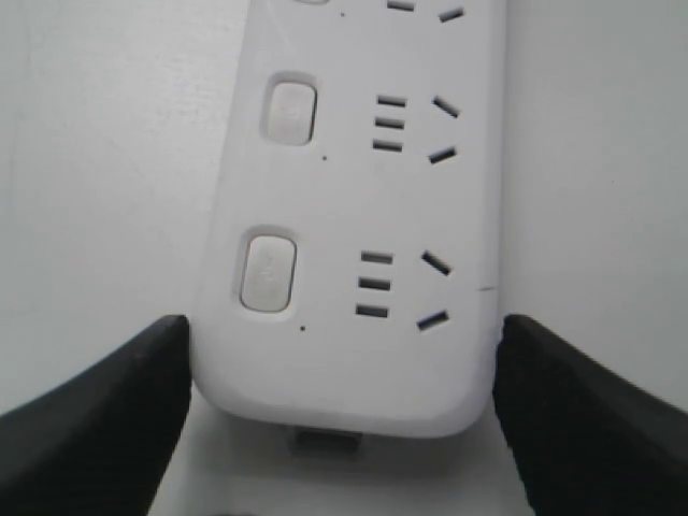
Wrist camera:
Relative to the camera, the spot at (668, 275) sits at a depth of 163 mm.
Measured from the camera, the spot at (261, 326) is 120 mm away.
Looking at the spot at (520, 416) and the spot at (59, 417), what sits nearer the lens is the spot at (59, 417).
From the look of it, the spot at (347, 313) is 122 mm from the camera.
From the look of it, the spot at (376, 280) is 125 mm from the camera.
The depth at the spot at (72, 201) is 157 mm.
A string stretched from the spot at (261, 326) to the spot at (668, 275) would measure 126 mm.
